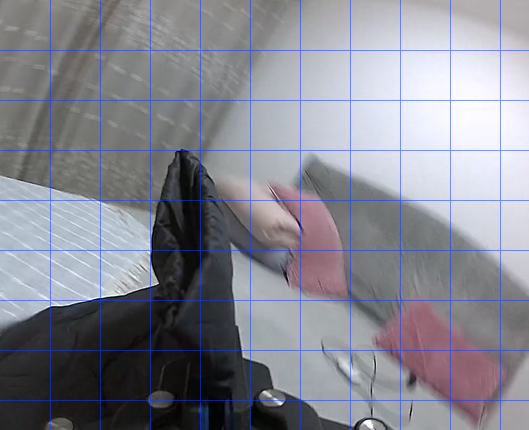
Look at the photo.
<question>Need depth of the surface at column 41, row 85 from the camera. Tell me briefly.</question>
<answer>I'd say 1.56 meters.</answer>
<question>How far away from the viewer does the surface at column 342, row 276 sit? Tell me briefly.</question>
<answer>About 1.79 meters from the camera.</answer>
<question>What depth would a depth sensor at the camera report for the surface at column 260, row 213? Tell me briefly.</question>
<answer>The surface at column 260, row 213 sits about 1.65 meters away.</answer>
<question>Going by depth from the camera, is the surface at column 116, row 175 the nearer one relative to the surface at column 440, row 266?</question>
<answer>no</answer>
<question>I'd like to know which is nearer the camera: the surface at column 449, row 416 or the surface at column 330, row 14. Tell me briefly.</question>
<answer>It's the surface at column 449, row 416.</answer>
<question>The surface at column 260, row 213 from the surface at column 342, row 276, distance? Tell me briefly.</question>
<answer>roughly 0.60 meters</answer>
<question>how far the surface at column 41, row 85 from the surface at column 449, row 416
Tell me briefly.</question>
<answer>Estimated: 2.69 meters.</answer>
